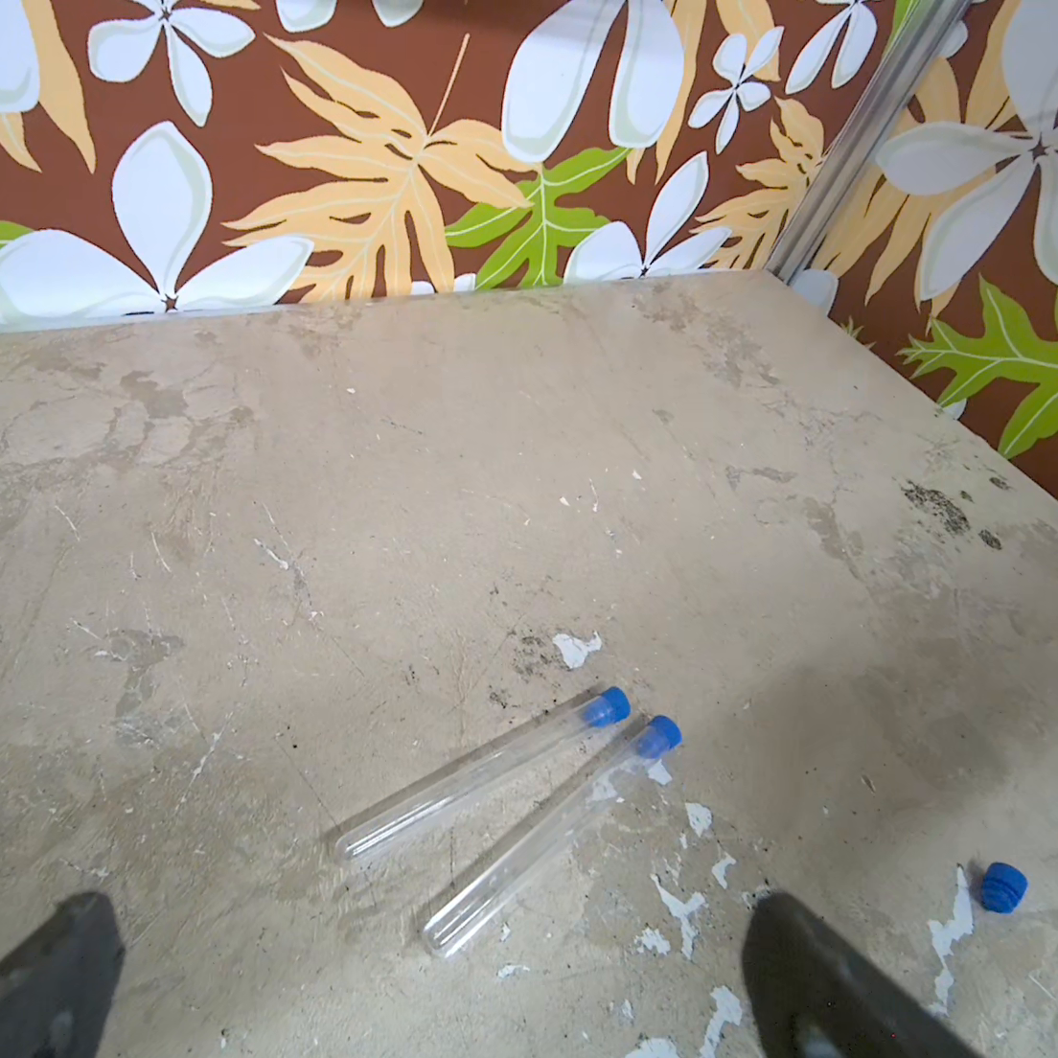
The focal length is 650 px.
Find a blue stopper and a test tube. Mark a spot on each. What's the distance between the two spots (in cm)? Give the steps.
Blue stopper: pixel (1002, 888), depth ≈ 31.4 cm
Test tube: pixel (542, 844), depth ≈ 28.8 cm
Gap across the image ≈ 23.1 cm
Depth gap = 31.4 - 28.8 = 2.6 cm
Distance = √(gap across the image² + depth gap²) = √(23.1² + 2.6²) = 23.2 cm
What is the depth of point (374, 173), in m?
0.49
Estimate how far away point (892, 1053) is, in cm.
6.7
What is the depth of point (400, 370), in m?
0.48
